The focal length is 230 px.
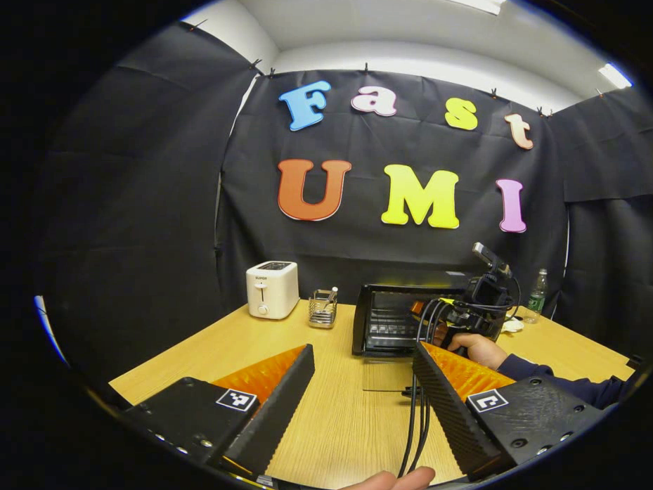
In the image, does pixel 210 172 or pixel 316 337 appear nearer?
pixel 316 337

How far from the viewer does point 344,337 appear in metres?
0.503

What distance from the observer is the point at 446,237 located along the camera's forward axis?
0.791 meters

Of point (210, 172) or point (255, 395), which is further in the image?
point (210, 172)

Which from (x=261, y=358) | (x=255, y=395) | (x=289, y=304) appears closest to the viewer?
(x=255, y=395)

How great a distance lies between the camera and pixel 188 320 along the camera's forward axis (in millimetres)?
743

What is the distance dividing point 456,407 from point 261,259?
90.8 cm

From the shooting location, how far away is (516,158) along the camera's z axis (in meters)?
0.734

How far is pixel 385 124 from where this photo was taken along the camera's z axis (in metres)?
0.841

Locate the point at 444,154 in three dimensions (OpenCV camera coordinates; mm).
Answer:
(503, -469, 822)

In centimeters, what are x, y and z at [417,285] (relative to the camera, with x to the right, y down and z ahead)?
(16.7, 8.7, 38.6)

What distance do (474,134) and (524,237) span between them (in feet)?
2.046

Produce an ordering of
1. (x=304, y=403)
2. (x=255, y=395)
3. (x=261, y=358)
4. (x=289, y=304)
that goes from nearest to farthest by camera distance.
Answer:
(x=255, y=395) < (x=304, y=403) < (x=261, y=358) < (x=289, y=304)

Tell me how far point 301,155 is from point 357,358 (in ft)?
2.816

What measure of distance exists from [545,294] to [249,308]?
90.7cm

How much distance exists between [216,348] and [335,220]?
65.2 cm

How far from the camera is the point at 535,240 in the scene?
2.275ft

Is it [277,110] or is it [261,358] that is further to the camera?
[277,110]

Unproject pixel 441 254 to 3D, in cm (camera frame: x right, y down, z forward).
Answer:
(44.3, 4.2, 79.0)

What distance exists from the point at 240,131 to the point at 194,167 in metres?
0.302

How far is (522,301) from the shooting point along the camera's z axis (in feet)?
2.294

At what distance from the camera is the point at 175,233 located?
2.278 ft

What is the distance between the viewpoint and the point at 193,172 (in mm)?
720
